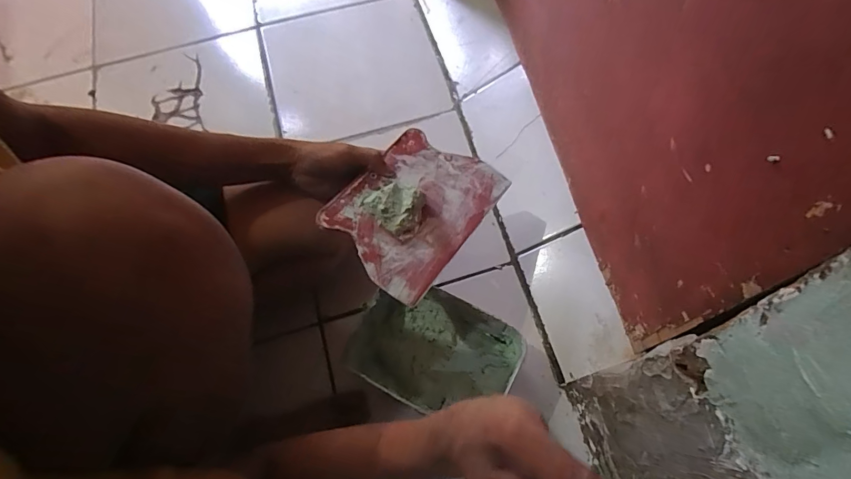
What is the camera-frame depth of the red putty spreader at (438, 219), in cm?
46.7
